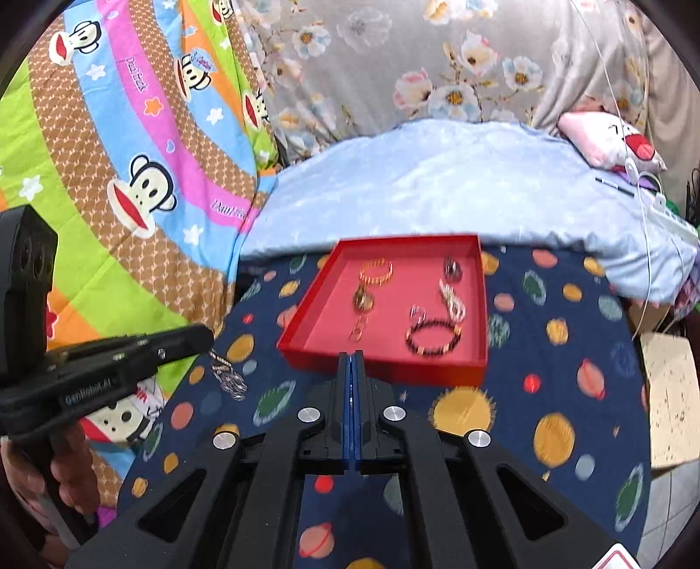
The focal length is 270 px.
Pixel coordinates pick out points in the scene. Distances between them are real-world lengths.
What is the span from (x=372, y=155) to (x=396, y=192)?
40.5 cm

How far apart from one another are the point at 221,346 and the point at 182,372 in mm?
126

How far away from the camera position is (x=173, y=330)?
14.1 cm

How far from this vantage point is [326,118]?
1.048 meters

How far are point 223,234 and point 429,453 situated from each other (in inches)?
26.95

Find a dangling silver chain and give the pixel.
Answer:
(230,377)

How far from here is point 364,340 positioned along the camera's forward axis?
359 mm

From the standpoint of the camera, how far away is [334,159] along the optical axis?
968mm

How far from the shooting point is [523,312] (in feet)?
1.029

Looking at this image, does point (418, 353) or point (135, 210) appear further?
point (135, 210)

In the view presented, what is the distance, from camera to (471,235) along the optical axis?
39.2 cm

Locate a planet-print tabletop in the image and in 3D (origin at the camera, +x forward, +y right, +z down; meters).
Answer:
(547, 394), at (0.224, 0.214, 0.109)

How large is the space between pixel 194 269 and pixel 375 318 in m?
0.441

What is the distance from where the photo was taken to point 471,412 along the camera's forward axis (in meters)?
0.244

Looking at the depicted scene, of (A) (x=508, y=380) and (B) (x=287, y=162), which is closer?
(A) (x=508, y=380)

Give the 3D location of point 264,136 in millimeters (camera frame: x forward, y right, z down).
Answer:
(940, -356, -650)

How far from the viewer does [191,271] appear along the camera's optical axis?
1.787ft

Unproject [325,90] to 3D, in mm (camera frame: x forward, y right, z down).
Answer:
(925, -111, -882)

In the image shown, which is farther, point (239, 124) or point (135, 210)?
point (239, 124)
